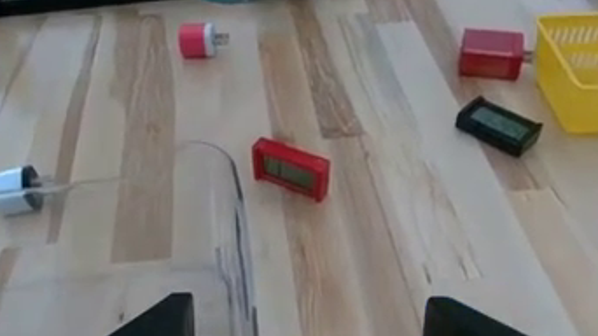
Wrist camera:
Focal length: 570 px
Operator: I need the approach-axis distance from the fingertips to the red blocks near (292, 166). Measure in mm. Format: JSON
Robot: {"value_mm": 337}
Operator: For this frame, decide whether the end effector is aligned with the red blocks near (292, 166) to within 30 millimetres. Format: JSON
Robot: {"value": false}
